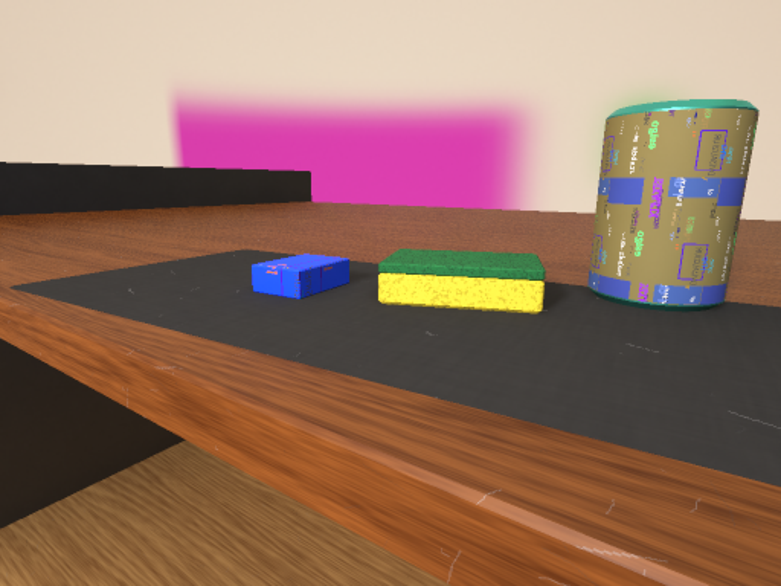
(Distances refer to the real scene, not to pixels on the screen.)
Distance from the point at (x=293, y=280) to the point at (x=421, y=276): 0.08 m
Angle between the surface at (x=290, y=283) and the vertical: 0 degrees
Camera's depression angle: 14 degrees
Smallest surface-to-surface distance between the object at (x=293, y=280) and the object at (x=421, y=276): 0.03 m
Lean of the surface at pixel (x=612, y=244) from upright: 0 degrees
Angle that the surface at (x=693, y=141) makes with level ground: 90 degrees
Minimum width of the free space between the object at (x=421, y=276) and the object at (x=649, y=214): 0.03 m
